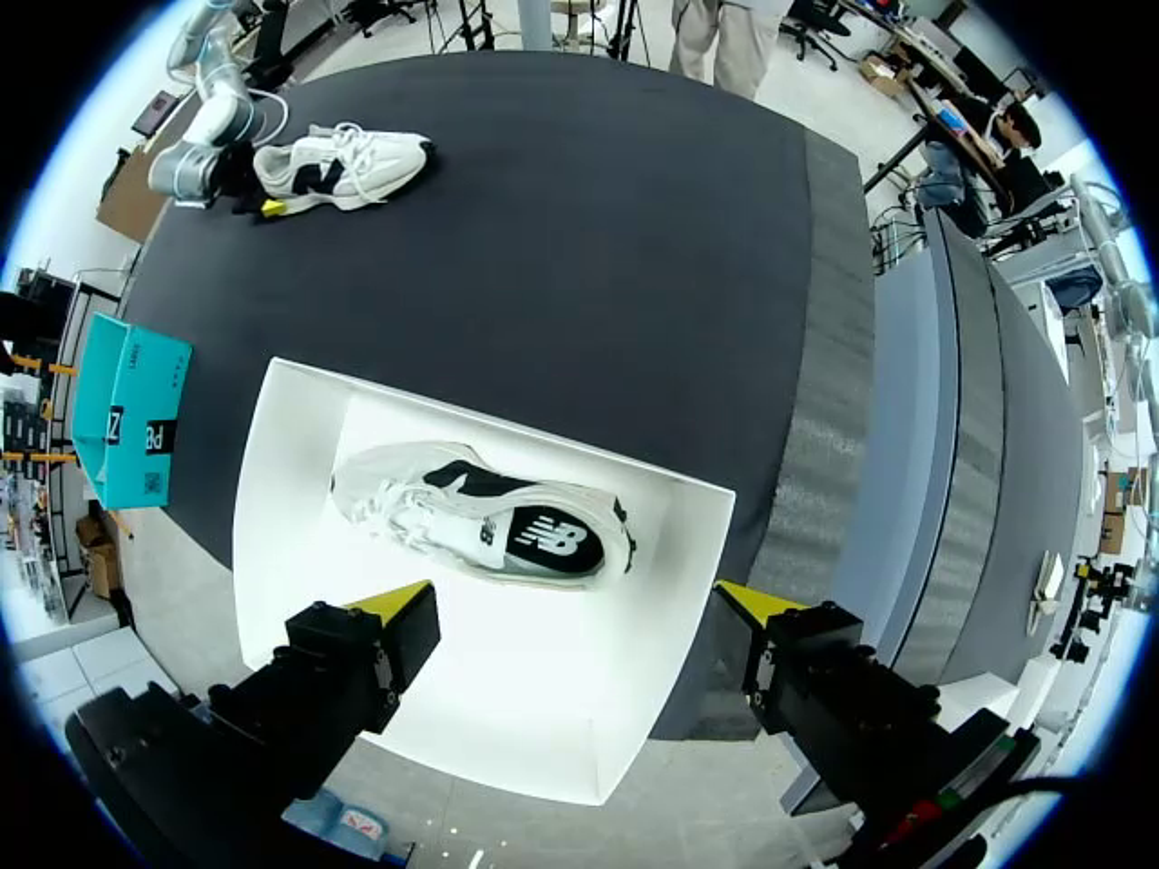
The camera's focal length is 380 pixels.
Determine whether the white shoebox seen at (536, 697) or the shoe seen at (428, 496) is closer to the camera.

the shoe

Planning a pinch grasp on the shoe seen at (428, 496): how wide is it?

roughly 8.2 centimeters

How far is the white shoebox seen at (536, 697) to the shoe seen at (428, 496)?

Somewhere around 26.5 centimeters.

